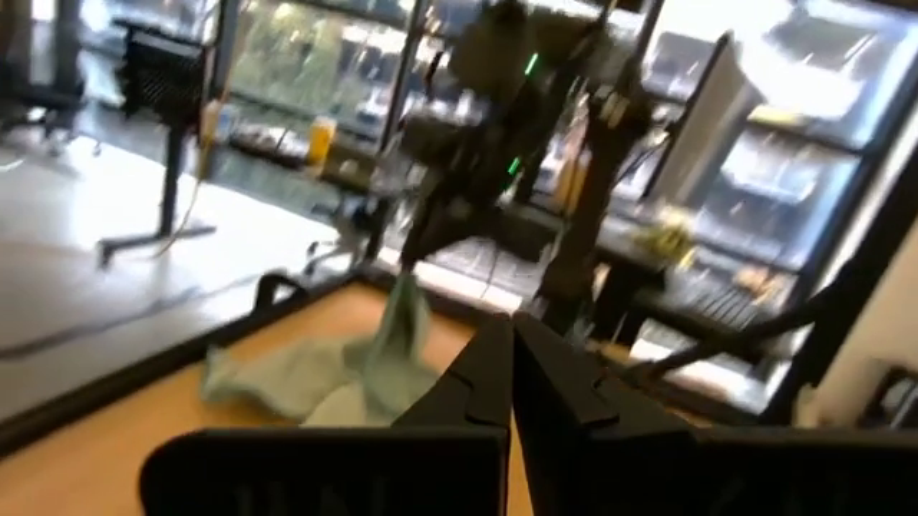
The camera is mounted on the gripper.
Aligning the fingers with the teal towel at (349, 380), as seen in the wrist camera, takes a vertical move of 24.2 centimeters down.
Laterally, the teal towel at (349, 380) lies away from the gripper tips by 13.7 centimeters to the left.
